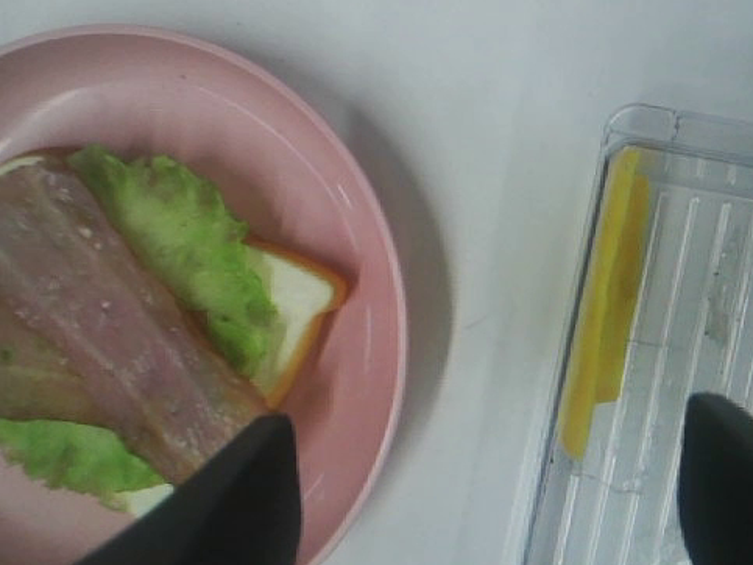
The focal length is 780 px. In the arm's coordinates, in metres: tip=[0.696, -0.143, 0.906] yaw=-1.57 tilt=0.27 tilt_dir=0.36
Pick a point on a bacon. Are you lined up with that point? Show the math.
Bacon: pixel (53, 259)
Going straight down, the gripper lands at: (507, 295)
Offset right in the image ≈ -0.151 m
Offset up in the image ≈ 0.014 m
Image right, in the arm's axes = (cos(yaw), sin(yaw)) = (cos(-1.57), sin(-1.57)) = (0.001, -1.000)
Image up, in the arm's axes = (-sin(yaw), cos(yaw)) = (1.000, 0.001)
Move = offset right · image right + offset up · image up = -0.151 · (0.001, -1.000) + 0.014 · (1.000, 0.001) = (0.014, 0.151) m
New position = tip + move = (0.696, -0.143) + (0.014, 0.151) = (0.710, 0.008) m
Length of the move = √(0.014² + 0.151²) = 0.152 m
Lined up (within 0.02 m)? 0.152 ≥ 0.02, so no
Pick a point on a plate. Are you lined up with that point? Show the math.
Plate: pixel (139, 91)
Going straight down, the gripper lands at: (507, 295)
Offset right in the image ≈ -0.131 m
Offset up in the image ≈ 0.072 m
Image right, in the arm's axes = (cos(yaw), sin(yaw)) = (cos(-1.57), sin(-1.57)) = (0.001, -1.000)
Image up, in the arm's axes = (-sin(yaw), cos(yaw)) = (1.000, 0.001)
Move = offset right · image right + offset up · image up = -0.131 · (0.001, -1.000) + 0.072 · (1.000, 0.001) = (0.072, 0.131) m
New position = tip + move = (0.696, -0.143) + (0.072, 0.131) = (0.768, -0.012) m
Length of the move = √(0.072² + 0.131²) = 0.149 m
Lined up (within 0.02 m)? 0.149 ≥ 0.02, so no
